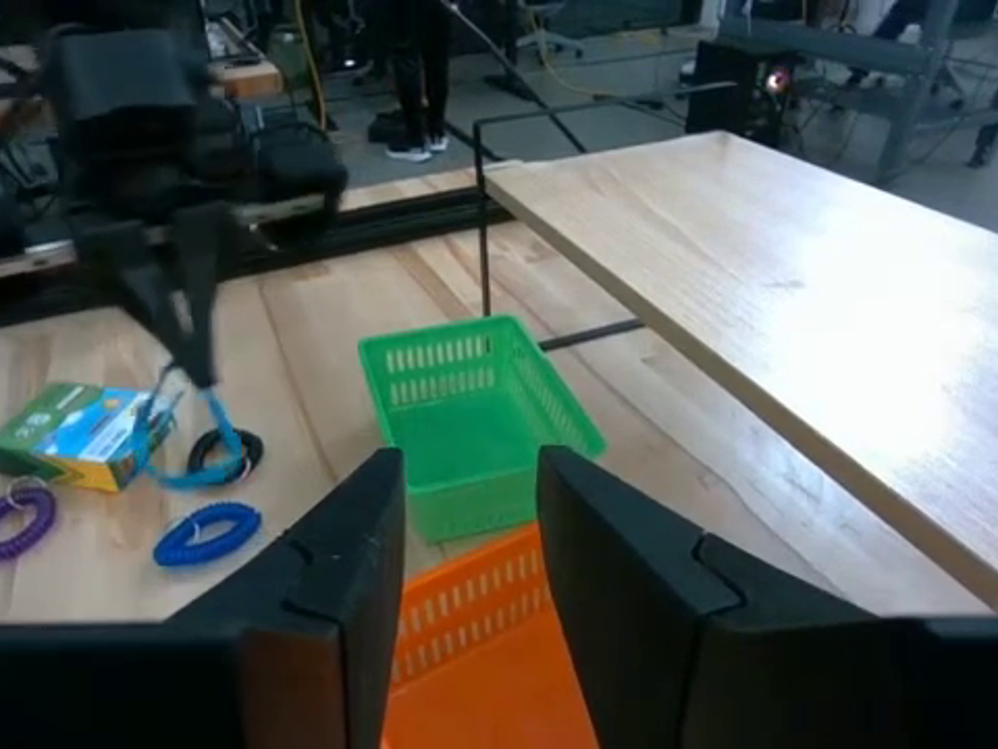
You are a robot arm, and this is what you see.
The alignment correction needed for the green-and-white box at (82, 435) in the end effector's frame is 23 cm left and 14 cm down.
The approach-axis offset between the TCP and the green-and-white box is 30 cm.
